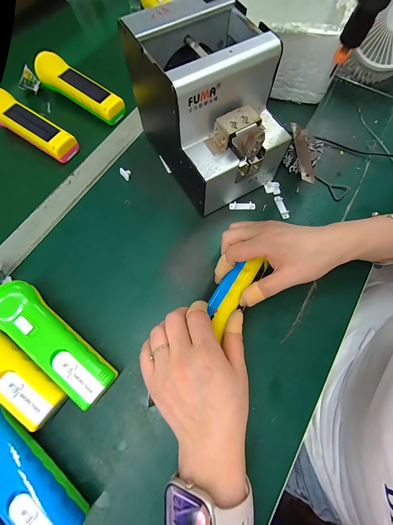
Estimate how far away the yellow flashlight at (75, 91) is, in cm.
37.6
